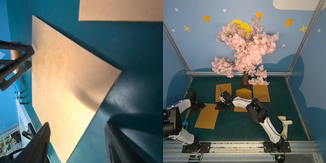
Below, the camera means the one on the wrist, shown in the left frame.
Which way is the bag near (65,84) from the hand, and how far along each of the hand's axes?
Left by 0.7 in, up by 0.7 in, forward by 2.1 in
